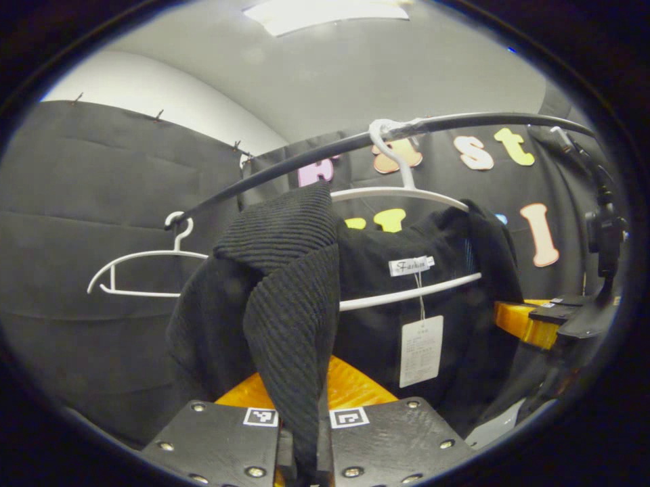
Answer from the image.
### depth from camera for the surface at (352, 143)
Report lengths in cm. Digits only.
22.0

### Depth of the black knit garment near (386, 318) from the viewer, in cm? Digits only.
19.6

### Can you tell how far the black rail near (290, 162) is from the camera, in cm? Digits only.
25.2

